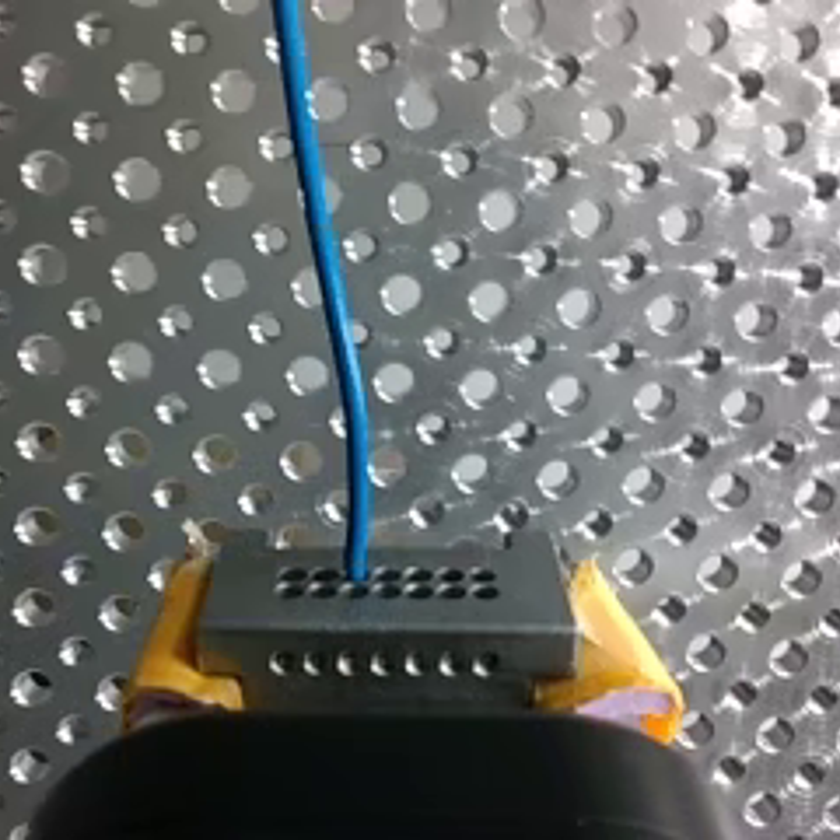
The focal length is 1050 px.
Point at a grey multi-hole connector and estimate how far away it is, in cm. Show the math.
Pixel: (442, 635)
Edge pixels: (201, 621), (572, 621)
Span in the image = 572 − 201 = 371 px
Real span ≈ 4.1 cm
Distance = focal length × real span ÷ span in the image = 1050 × 4.1 ÷ 371 = 11.6 cm
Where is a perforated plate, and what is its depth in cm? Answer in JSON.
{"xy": [726, 236], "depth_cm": 23.6}
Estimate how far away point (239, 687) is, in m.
0.118
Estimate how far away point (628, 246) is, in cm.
23.6
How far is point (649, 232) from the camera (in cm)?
23.6
